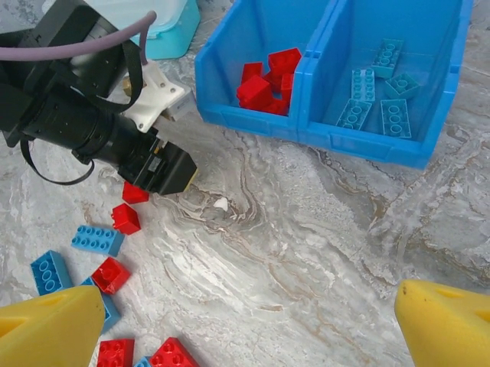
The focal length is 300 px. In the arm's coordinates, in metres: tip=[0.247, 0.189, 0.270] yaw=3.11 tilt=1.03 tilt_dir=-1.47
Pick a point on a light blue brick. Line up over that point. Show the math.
Light blue brick: pixel (50, 271)
Where the gripper would land: (304, 349)
Error right in the picture ≈ -0.318 m
Error up in the picture ≈ 0.096 m
Picture right, in the arm's axes = (cos(yaw), sin(yaw)) = (cos(3.11), sin(3.11)) = (-1.000, 0.032)
Picture up, in the arm's axes = (-sin(yaw), cos(yaw)) = (-0.032, -1.000)
Move = error right · picture right + error up · picture up = -0.318 · (-1.000, 0.032) + 0.096 · (-0.032, -1.000) = (0.315, -0.106) m
Goal = tip + move = (0.247, 0.189) + (0.315, -0.106) = (0.562, 0.083) m
Distance to move = √(0.315² + (-0.106)²) = 0.332 m
Lined up to begin with (within 0.02 m)? 0.332 ≥ 0.02, so no
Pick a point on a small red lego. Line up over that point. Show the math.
Small red lego: pixel (111, 275)
Where the gripper would land: (304, 349)
Error right in the picture ≈ -0.223 m
Error up in the picture ≈ 0.084 m
Picture right, in the arm's axes = (cos(yaw), sin(yaw)) = (cos(3.11), sin(3.11)) = (-1.000, 0.032)
Picture up, in the arm's axes = (-sin(yaw), cos(yaw)) = (-0.032, -1.000)
Move = error right · picture right + error up · picture up = -0.223 · (-1.000, 0.032) + 0.084 · (-0.032, -1.000) = (0.220, -0.091) m
Goal = tip + move = (0.247, 0.189) + (0.220, -0.091) = (0.467, 0.098) m
Distance to move = √(0.220² + (-0.091)²) = 0.238 m
Lined up to begin with (within 0.02 m)? 0.238 ≥ 0.02, so no
